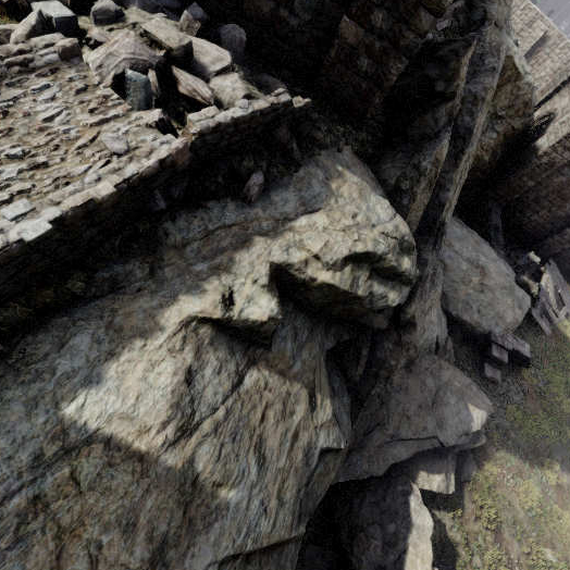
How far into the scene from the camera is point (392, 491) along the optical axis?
28.8 ft

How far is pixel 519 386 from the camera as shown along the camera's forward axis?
1529cm

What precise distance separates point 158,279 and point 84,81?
2421 millimetres

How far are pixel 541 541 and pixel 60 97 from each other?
17565 millimetres

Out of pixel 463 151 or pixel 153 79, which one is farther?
pixel 463 151

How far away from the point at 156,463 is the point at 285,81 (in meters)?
6.84

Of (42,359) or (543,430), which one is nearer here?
(42,359)

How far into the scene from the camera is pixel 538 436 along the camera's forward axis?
1417 cm

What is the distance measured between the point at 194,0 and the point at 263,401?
23.3 feet

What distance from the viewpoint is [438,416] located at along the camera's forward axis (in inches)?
412

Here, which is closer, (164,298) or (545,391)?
(164,298)

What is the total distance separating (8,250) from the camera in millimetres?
2994

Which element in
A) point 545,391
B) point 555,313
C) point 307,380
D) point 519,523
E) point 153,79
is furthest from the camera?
point 555,313

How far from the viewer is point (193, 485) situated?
11.7ft

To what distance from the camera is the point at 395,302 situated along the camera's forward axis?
6491 millimetres

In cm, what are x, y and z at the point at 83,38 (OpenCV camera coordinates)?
(-273, -332, 489)

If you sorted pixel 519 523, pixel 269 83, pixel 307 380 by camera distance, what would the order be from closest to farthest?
1. pixel 307 380
2. pixel 269 83
3. pixel 519 523

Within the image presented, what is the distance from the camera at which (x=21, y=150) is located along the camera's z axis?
3.53m

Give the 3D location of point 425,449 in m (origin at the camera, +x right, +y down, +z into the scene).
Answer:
(4.05, 4.76, 9.76)

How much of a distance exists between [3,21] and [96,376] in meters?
5.04

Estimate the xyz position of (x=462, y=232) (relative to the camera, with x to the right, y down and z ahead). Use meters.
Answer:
(8.57, -2.49, 16.83)

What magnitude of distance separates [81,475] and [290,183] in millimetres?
4826

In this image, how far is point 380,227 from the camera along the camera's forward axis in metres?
6.36
